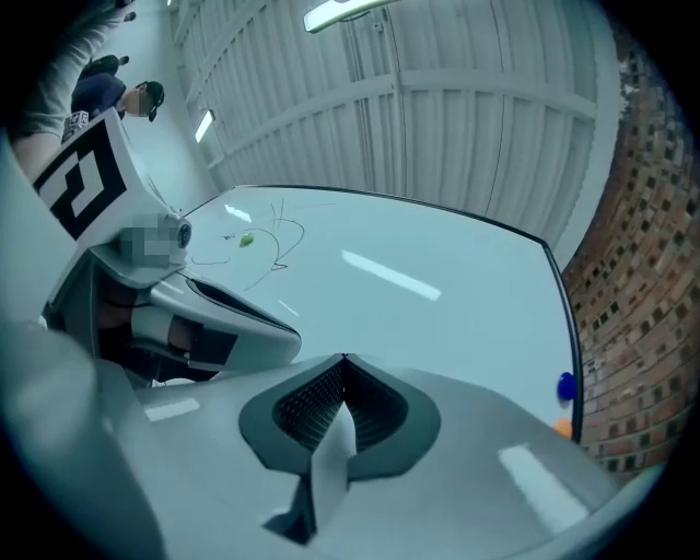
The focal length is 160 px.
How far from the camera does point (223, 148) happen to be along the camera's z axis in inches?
81.61

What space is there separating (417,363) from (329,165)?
1.96 metres

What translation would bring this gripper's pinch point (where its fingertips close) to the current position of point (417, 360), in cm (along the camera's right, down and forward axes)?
(6.5, 1.9, 2.1)

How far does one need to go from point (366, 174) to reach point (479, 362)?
1720 mm

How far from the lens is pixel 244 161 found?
220.5 centimetres

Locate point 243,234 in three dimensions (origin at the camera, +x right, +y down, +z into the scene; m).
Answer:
(-0.229, -0.091, 0.315)

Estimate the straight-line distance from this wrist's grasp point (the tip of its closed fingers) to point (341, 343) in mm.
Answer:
40

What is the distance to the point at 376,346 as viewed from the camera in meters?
0.14

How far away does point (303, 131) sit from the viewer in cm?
142.2

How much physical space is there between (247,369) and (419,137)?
1.59 m

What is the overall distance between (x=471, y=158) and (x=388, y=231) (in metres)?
1.32

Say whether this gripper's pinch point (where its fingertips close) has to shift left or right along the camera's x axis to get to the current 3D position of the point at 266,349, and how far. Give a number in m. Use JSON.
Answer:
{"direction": "left", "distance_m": 0.043}

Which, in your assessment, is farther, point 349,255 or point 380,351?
point 349,255

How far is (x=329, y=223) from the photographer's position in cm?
29.7

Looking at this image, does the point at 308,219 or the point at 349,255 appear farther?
the point at 308,219

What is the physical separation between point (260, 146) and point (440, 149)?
2321mm

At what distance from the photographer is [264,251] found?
26.0cm

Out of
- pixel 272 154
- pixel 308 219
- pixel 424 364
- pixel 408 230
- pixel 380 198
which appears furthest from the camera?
pixel 272 154

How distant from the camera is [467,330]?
13.7cm

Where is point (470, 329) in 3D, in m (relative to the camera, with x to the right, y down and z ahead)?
(0.120, 0.052, 0.137)

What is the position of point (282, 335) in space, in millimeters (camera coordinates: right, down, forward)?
(-44, 38, 101)

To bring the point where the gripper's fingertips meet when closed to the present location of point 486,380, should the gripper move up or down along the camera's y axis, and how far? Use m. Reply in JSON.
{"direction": "down", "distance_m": 0.036}

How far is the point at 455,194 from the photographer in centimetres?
114.9

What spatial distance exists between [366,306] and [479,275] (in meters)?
0.15

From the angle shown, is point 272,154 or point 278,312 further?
point 272,154

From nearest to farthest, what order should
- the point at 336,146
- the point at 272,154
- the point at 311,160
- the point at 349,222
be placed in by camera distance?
the point at 349,222 < the point at 336,146 < the point at 311,160 < the point at 272,154

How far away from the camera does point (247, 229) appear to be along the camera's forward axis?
0.33 meters
